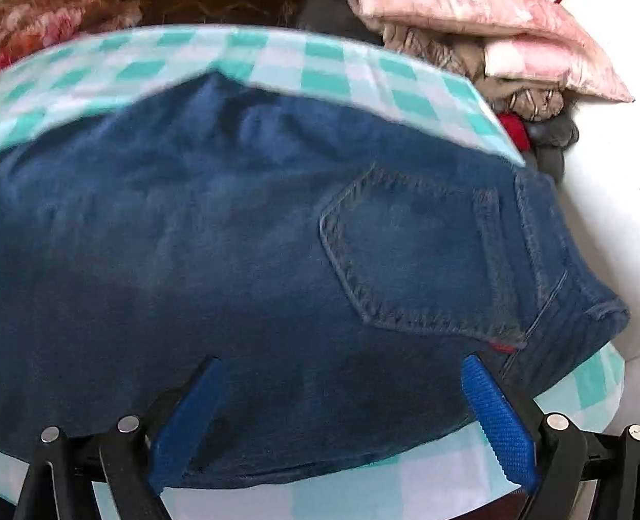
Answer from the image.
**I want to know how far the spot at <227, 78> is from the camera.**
The spot at <227, 78> sits about 9.5 in away.

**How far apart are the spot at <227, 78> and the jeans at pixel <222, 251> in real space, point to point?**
About 7.0 in, straight-line.

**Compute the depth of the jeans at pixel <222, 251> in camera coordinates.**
Looks like 6.7 in.

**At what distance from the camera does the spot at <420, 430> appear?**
Maybe 5.3 in.

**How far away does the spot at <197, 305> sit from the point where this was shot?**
Around 5.9 in.

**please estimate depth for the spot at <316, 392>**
5.5 in or so.

